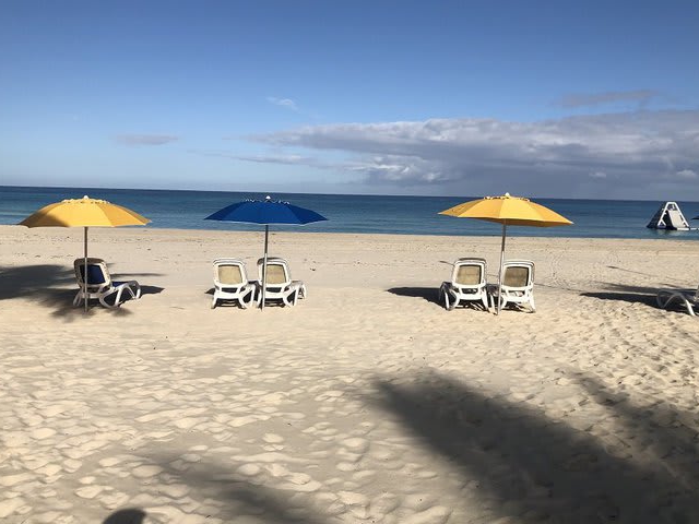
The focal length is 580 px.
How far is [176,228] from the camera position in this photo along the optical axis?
35.6m

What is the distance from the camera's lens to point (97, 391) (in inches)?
208

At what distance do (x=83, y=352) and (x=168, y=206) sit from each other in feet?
229

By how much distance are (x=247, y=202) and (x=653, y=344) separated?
629 cm

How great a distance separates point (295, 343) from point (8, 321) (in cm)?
407

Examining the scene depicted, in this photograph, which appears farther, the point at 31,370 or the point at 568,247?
the point at 568,247

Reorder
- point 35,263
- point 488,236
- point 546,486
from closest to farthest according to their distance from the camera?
point 546,486 < point 35,263 < point 488,236

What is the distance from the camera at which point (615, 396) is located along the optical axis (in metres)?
5.34

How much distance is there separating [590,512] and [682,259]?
20013 millimetres

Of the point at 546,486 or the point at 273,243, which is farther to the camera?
the point at 273,243

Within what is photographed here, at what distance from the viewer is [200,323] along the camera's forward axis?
8215mm

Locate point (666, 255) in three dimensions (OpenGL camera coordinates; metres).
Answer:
(12.21, 0.23, -22.16)

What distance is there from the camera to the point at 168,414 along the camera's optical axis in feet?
15.7

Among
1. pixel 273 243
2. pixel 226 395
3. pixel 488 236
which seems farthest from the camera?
pixel 488 236

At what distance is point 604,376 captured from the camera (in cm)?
597

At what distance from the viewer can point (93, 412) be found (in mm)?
4782

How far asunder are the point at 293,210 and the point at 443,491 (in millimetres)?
6362

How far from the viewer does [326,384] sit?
18.4ft

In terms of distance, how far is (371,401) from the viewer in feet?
17.0

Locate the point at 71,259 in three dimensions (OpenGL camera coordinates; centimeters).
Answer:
(-752, 7, -1568)

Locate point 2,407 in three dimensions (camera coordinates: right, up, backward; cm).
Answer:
(-287, -121, -480)

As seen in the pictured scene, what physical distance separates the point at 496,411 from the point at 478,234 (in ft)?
112
